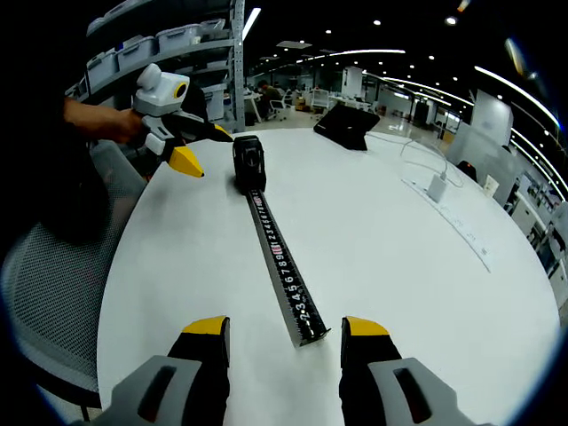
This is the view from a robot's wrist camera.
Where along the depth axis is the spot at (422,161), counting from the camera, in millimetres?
About 521 mm.
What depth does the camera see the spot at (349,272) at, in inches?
About 7.7 in.
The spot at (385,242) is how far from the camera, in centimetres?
About 22.9 cm.
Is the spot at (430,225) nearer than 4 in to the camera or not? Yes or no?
No.
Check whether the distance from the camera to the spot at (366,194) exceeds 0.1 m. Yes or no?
Yes.
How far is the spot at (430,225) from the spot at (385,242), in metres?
About 0.125 m.
